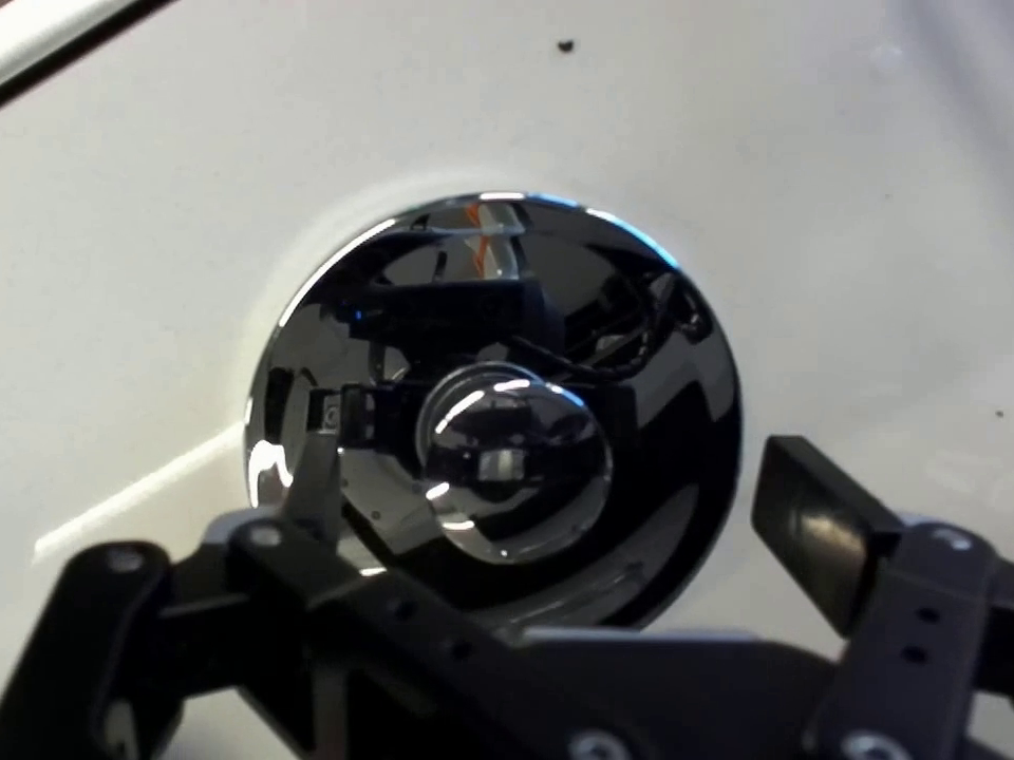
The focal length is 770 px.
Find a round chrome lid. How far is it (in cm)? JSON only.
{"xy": [495, 381], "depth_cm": 19.6}
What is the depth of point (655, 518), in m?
0.207
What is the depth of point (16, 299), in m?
0.196
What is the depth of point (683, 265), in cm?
20.4
